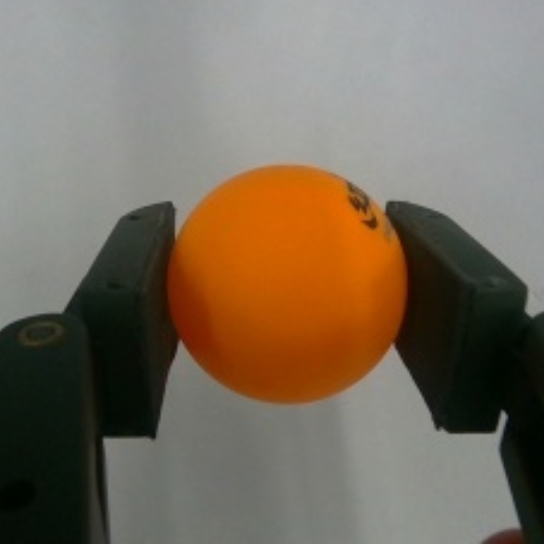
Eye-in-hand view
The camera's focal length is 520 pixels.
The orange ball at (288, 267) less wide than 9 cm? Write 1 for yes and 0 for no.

1

